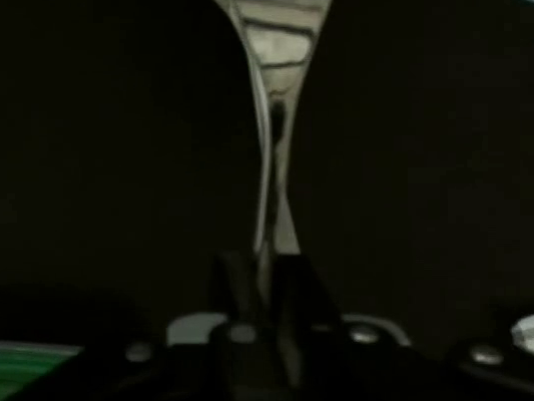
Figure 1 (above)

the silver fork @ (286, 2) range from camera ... 16 centimetres
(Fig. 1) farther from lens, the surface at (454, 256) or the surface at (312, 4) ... the surface at (454, 256)
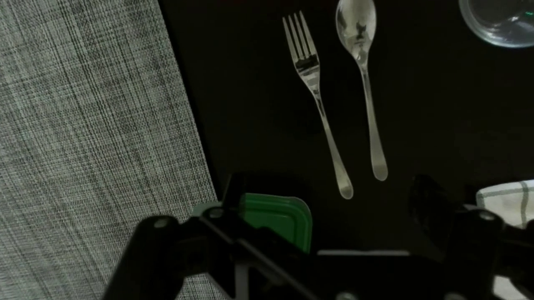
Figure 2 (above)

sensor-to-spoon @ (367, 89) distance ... 28 centimetres
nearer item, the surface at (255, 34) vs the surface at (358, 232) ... the surface at (255, 34)
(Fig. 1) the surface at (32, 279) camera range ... 31 centimetres
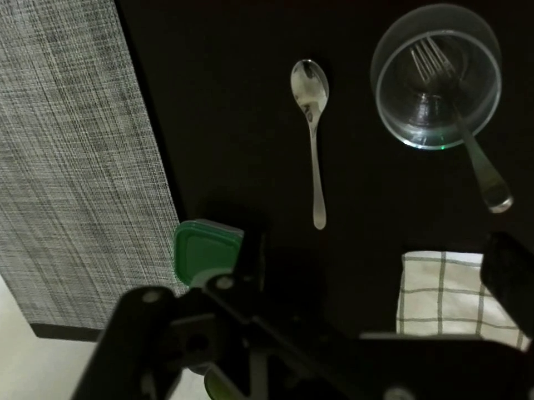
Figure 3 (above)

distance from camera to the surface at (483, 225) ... 37 centimetres
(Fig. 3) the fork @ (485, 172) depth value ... 21 centimetres
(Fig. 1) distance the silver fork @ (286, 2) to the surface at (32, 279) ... 20 centimetres
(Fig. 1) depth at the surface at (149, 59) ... 28 centimetres
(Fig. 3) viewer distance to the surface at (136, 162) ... 45 centimetres
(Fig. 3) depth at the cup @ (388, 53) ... 30 centimetres
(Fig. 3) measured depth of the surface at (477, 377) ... 8 centimetres
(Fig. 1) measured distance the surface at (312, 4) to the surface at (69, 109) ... 15 centimetres
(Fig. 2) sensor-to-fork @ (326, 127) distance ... 29 centimetres
